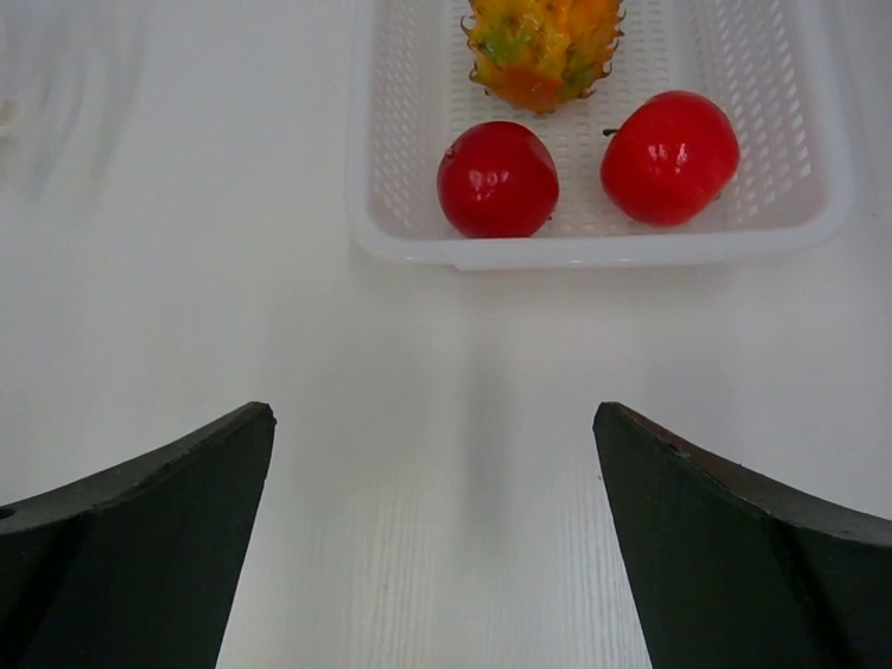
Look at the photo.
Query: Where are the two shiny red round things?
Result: They are in the white plastic basket, next to a spiky orange-yellow object.
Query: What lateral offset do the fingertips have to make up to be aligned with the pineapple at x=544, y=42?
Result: Around 65 millimeters to the right.
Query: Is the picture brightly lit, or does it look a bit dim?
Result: It looks a bit dim, with soft, greyish light.
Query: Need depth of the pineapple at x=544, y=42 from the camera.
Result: It's 332 millimeters away.
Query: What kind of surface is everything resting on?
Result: A plain white surface
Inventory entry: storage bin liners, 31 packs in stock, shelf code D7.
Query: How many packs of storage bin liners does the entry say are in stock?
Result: The entry says 31 packs are in stock.
